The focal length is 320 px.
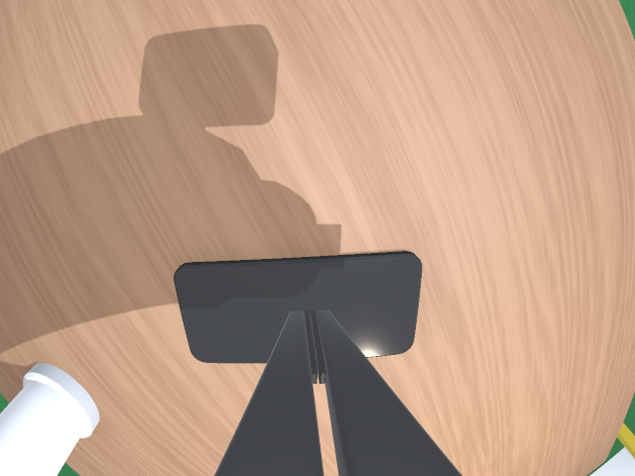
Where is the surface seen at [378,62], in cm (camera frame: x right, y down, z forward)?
(3.6, -10.0, 16.2)

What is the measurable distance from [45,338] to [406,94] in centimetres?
34.5

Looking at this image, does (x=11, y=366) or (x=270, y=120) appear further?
(x=11, y=366)

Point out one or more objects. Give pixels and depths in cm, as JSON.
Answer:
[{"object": "phone", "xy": [266, 291], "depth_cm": 18.9}]

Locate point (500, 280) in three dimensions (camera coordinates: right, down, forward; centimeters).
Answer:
(13.4, 3.0, 20.7)

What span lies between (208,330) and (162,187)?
0.096 m

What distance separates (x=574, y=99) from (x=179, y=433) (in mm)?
433

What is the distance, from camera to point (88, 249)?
18.3 cm

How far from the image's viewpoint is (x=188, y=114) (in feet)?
0.538

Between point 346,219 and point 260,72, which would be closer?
point 260,72

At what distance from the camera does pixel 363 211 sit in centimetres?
18.7

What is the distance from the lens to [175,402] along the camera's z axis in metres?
0.224

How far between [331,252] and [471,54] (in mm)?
155

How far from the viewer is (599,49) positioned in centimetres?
15.8

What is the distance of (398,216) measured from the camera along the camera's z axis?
7.44 inches

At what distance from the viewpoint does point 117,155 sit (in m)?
0.167

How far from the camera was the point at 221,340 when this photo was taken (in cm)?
19.8

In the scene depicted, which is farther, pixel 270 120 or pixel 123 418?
pixel 123 418
